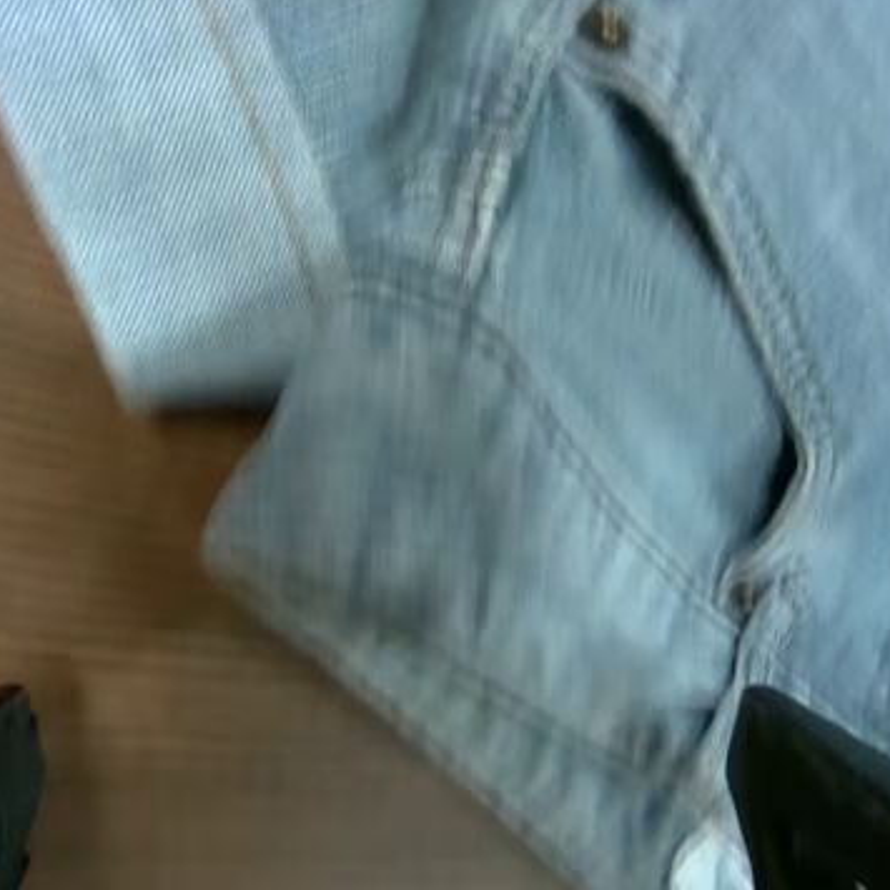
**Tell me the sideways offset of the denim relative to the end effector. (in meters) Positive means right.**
+0.062

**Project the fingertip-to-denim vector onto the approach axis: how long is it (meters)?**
0.090

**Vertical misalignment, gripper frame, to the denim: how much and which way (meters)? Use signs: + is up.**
+0.027

